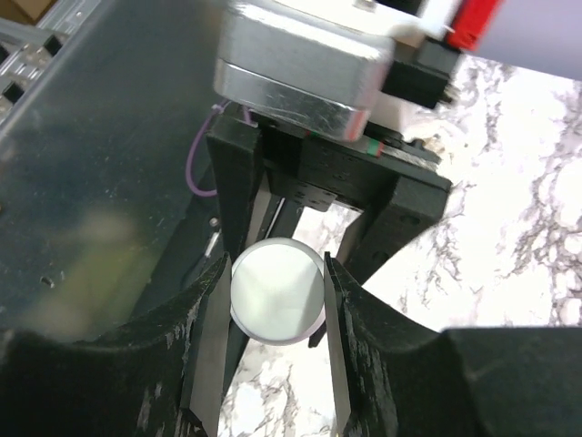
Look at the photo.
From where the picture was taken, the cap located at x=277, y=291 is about 144 millimetres away.
